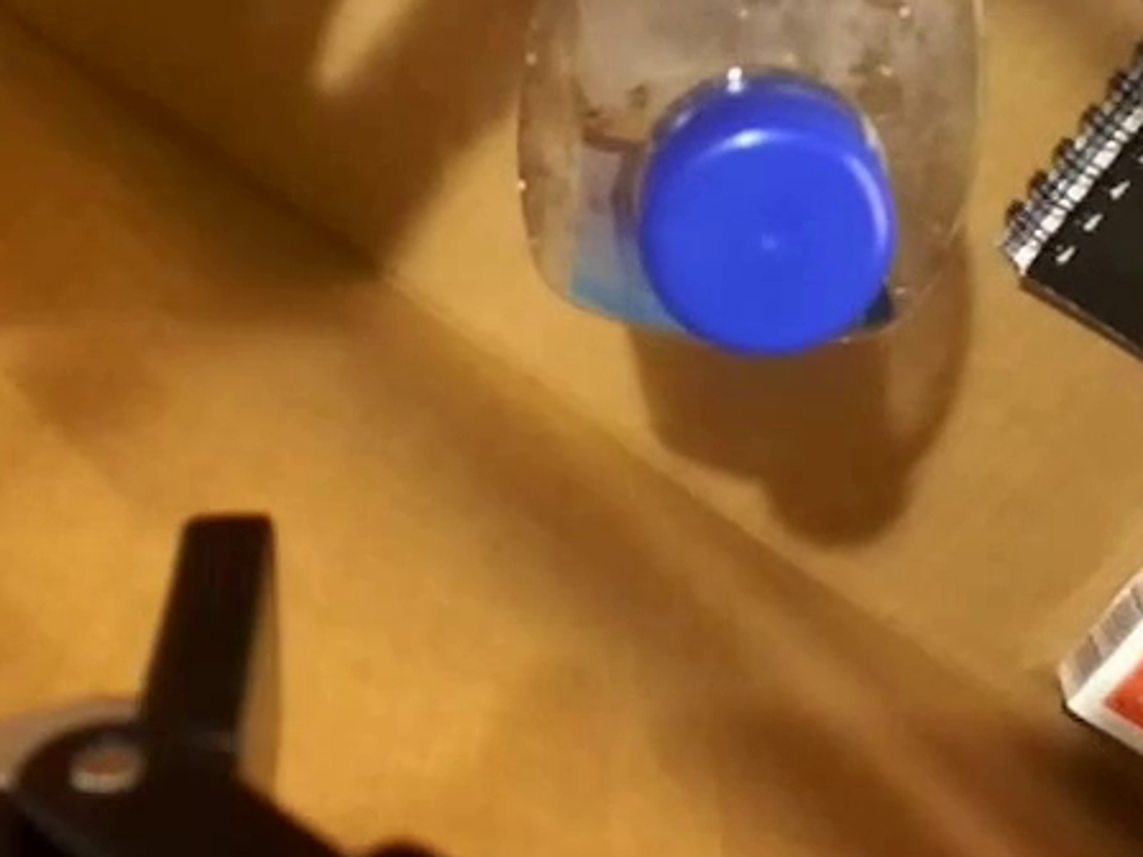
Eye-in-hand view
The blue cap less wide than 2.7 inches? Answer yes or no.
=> Yes
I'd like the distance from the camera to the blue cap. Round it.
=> 9 inches
